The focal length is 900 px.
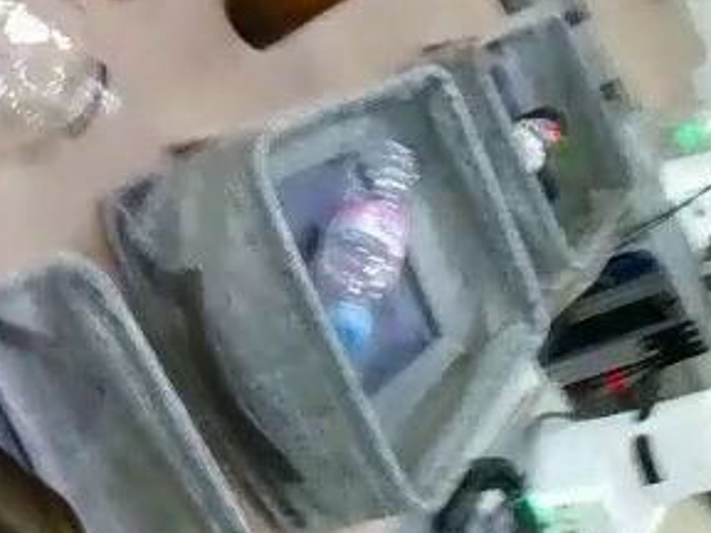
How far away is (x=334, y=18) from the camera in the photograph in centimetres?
74.7

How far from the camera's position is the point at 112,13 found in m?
0.539

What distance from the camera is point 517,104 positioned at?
0.967m

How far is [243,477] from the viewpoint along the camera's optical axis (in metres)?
0.495

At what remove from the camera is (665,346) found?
198.9cm

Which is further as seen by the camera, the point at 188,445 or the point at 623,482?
the point at 623,482

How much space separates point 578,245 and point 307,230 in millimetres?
331

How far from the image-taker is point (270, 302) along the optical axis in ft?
1.418

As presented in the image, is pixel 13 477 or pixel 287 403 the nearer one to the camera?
pixel 13 477

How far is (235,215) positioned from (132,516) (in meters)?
0.153

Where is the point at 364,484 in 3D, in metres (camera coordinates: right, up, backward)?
(0.004, -0.113, -0.454)

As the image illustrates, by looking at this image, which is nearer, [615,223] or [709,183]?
[615,223]

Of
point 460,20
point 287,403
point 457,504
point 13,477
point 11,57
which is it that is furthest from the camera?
point 460,20

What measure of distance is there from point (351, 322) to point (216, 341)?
0.430ft

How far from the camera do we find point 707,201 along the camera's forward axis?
74.44 inches

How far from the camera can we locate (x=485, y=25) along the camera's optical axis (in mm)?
1000

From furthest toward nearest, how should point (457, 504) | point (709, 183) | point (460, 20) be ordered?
point (709, 183) → point (460, 20) → point (457, 504)

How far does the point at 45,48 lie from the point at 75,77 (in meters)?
0.024

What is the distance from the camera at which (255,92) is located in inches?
24.62

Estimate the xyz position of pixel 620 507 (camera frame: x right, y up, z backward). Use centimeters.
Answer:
(28.7, -26.0, -91.8)

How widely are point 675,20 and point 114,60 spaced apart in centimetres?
220.1

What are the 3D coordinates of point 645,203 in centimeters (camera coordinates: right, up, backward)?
(64.3, 14.9, -192.9)

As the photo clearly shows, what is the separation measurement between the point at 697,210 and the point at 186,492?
5.702 feet
